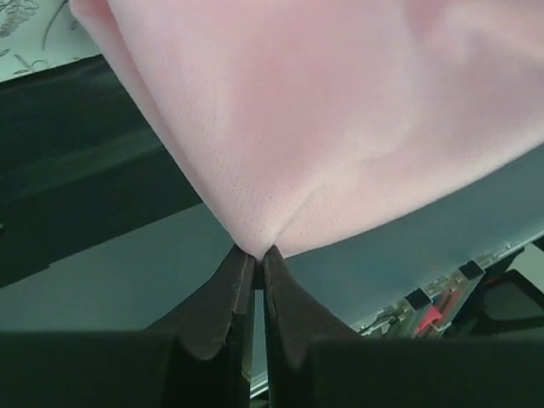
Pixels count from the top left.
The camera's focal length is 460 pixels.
Need depth of pixel <495, 307> from the camera. I need it in millimetres. Leave out the unit. 1563
What's the depth to pixel <35, 168>? I need it in millimetres. Leave out the unit. 228
Please report the distance between the lens and pixel <117, 206>. I need it in millimetres. Leave out the unit. 275
From where this photo was taken, how far away is pixel <493, 191>? I need it in millimetres. Leave out the unit. 576
How far back is pixel <342, 4> relative to pixel <227, 143>, as seen by the camera? I need it in millimetres. Leave out the unit. 48
From where this photo was taken, how far away is pixel <169, 189>? I need it in millimetres. Leave out the unit. 287
I'd like to know the distance between pixel <227, 143> and pixel <342, 4>. I need it in millimetres. Leave out the unit. 97
